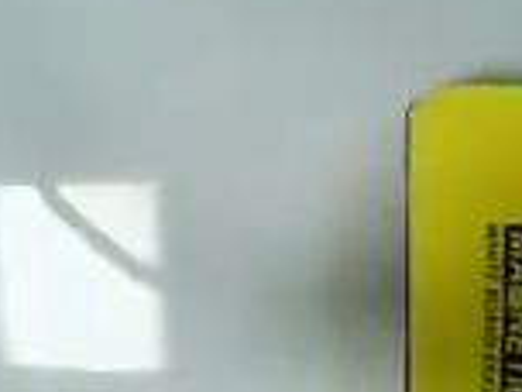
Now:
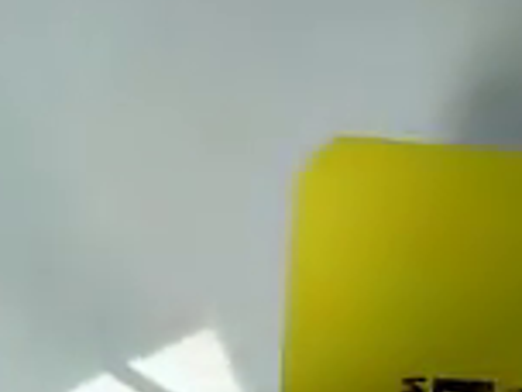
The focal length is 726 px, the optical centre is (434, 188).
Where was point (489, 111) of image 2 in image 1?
[370, 263]
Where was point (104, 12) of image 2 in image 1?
[59, 7]
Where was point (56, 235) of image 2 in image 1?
out of view
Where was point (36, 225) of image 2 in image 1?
out of view
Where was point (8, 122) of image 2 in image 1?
out of view
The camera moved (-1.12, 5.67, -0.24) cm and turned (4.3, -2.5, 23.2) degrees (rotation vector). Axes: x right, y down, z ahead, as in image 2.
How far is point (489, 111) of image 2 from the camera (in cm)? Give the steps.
In image 1: (370, 263)
Lens distortion: small
Corrected for the turn = (370, 263) rotated by (-4.3, 2.5, -23.2) degrees = (446, 330)
Parallax in y = 330 − 111 = 219 px
Pixels from centre = 330 − 188 = 142 px
Depth = (focal length × move down − pixels from centre × move ahead) / parallax = (726 × 5.67 − 142 × (-0.24)) / 219 = (4116.42 − (-34.08)) / 219 = 4150.5 / 219 = 19.0 cm
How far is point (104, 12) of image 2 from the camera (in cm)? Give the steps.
In image 1: (59, 7)
Lens distortion: too large to triangulate
Estimated depth ≈ 18.7 cm
